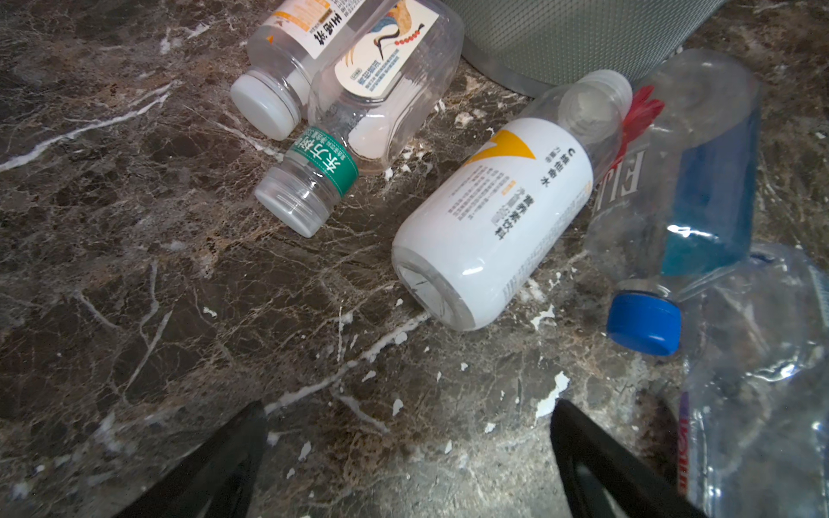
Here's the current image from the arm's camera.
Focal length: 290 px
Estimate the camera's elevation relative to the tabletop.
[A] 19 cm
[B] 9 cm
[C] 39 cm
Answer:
A
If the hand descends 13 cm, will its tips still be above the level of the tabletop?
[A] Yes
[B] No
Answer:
B
